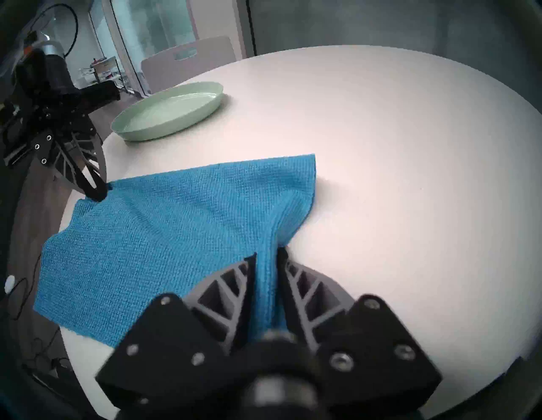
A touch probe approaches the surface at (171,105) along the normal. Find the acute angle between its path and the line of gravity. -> 2 degrees
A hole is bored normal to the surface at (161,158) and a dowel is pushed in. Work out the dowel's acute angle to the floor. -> 90 degrees
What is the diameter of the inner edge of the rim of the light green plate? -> 0.178 m
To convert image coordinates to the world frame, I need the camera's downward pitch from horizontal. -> 48 degrees
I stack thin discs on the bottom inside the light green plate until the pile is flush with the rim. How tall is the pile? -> 0.019 m
